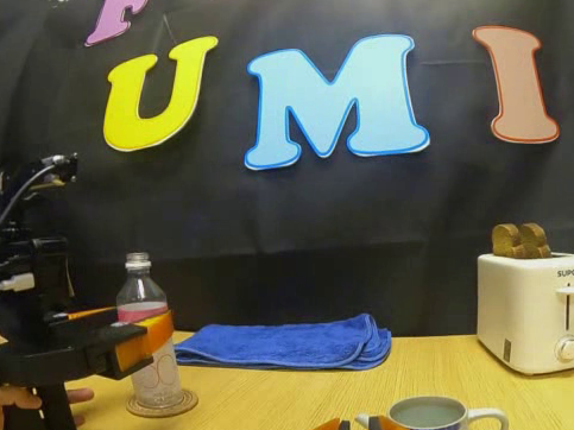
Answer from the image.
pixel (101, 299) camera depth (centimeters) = 78.0
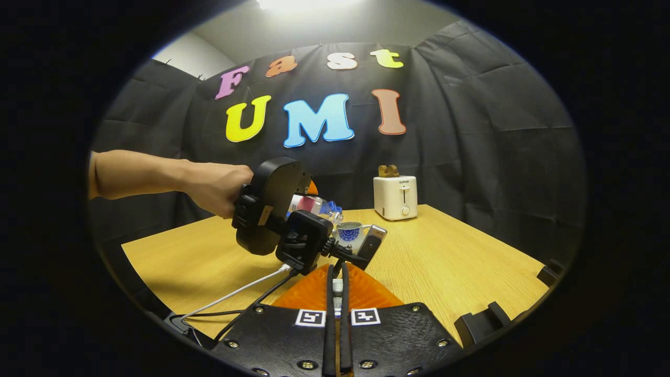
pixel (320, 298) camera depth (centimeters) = 8.5
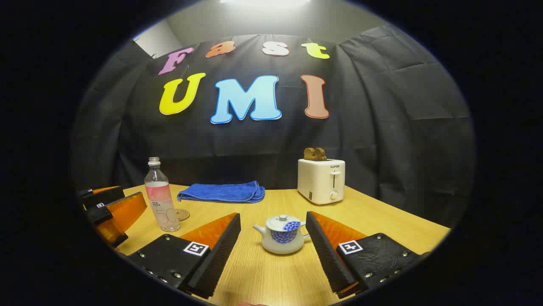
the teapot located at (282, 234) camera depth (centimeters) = 18.8
